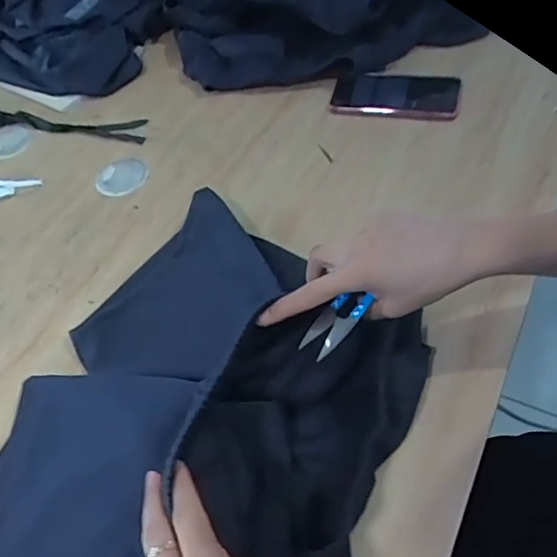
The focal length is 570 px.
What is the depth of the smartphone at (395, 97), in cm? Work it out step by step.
Edges: (332, 94), (459, 99)
True span parallel to the image plane ≈ 16.5 cm
Span in pixels = √((459 - 332)² + (99 - 94)²) = 127 px
Depth = focal length · true span / span in pixels = 570 · 16.5 / 127 = 74.1 cm
